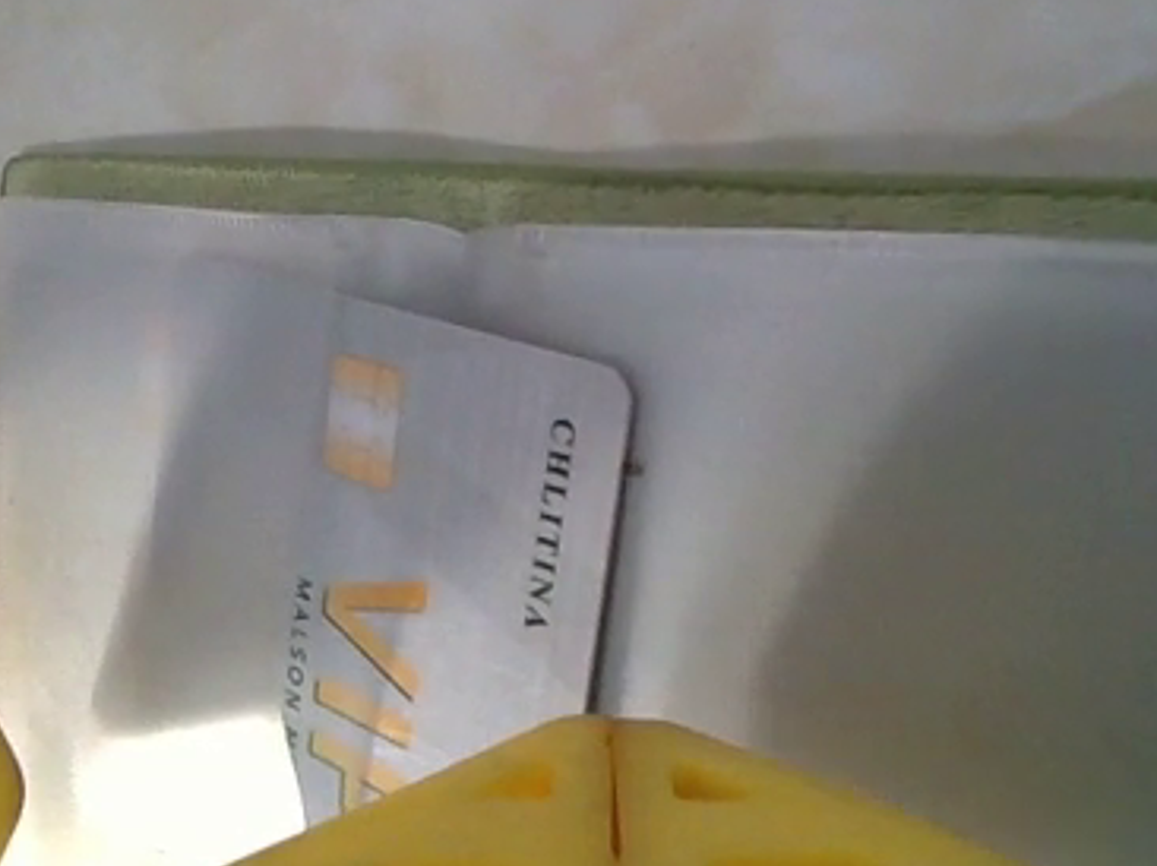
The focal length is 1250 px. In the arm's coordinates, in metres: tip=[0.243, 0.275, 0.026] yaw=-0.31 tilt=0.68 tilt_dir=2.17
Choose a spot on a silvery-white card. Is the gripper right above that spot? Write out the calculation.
Silvery-white card: at (475, 494)
Where the gripper would land: (676, 740)
Error right in the image: about -0.020 m
Error up in the image: about 0.019 m
Image right, in the arm's axes = (cos(yaw), sin(yaw)) = (cos(-0.31), sin(-0.31)) = (0.952, -0.305)
Image up, in the arm's axes = (-sin(yaw), cos(yaw)) = (0.305, 0.952)
Move = error right * image right + error up * image up = -0.020 * (0.952, -0.305) + 0.019 * (0.305, 0.952) = (-0.013, 0.024) m
Goal = tip + move = (0.243, 0.275) + (-0.013, 0.024) = (0.230, 0.299) m
Length of the move = sqrt((-0.013)^2 + 0.024^2) = 0.027 m
Lined up (within 0.02 m)? 0.027 >= 0.02, so no
